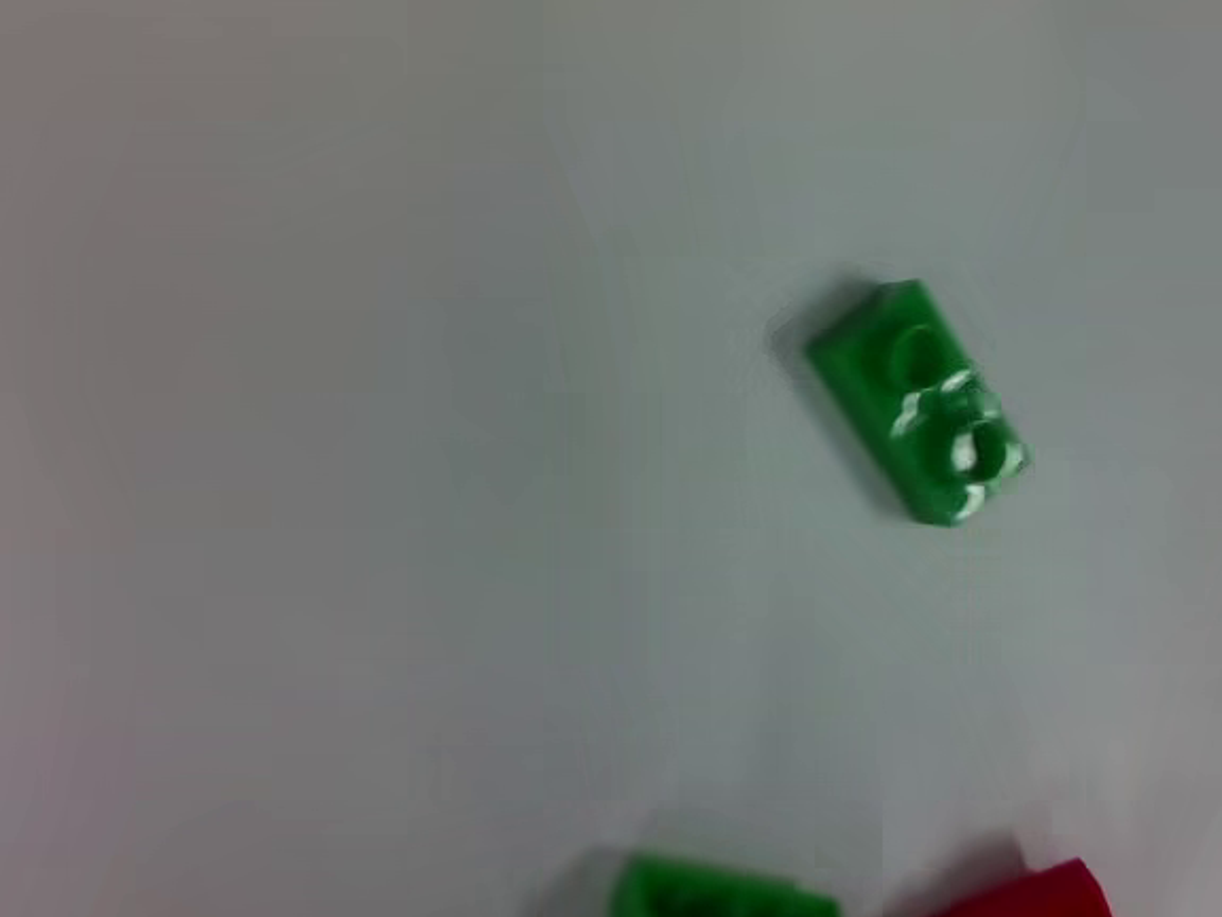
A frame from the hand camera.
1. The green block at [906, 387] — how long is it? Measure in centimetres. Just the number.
3.1
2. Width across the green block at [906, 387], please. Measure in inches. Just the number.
0.7
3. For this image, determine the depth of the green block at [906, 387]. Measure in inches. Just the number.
6.7
